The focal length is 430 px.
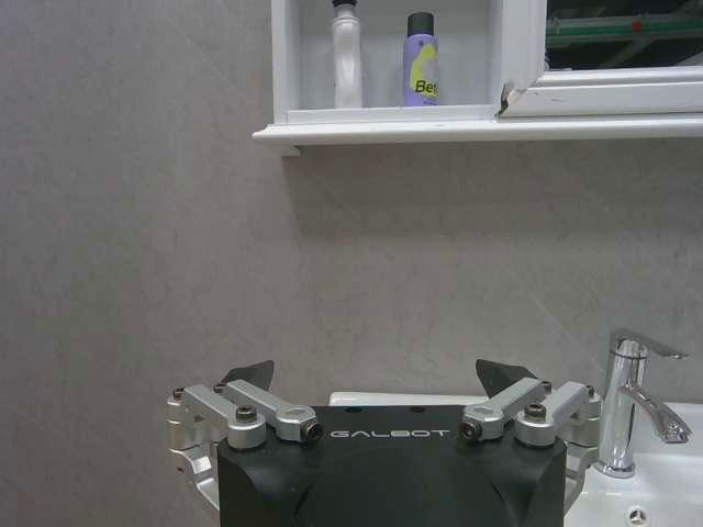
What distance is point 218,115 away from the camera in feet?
2.12

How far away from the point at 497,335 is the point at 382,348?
17.1 centimetres

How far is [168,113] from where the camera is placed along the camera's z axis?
2.141 feet

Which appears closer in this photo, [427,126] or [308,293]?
[427,126]

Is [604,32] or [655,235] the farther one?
[655,235]

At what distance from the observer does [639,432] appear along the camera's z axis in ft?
1.97

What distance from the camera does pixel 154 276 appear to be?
687mm

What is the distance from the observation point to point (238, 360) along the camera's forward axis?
690 millimetres

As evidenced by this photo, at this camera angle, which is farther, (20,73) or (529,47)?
(20,73)

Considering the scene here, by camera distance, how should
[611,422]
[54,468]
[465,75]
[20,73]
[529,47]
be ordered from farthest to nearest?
[54,468] → [20,73] → [465,75] → [611,422] → [529,47]

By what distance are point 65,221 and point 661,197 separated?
0.90m

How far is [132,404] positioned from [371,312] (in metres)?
0.44

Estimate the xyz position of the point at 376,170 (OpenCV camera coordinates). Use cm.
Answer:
(3.3, -14.4, 62.8)

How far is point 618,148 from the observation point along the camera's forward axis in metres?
0.59

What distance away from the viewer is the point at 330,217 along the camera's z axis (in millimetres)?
644

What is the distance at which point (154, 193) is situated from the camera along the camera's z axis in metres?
0.67

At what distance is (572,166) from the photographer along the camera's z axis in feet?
1.96

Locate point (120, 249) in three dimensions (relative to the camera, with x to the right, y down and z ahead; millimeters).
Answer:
(-374, -32, 687)

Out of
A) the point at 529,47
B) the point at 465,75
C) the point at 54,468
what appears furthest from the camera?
the point at 54,468

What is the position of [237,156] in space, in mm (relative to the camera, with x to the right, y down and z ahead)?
(-175, -171, 649)

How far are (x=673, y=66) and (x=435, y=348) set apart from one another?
472 mm

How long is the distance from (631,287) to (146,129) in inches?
29.74

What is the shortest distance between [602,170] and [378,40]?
0.36m
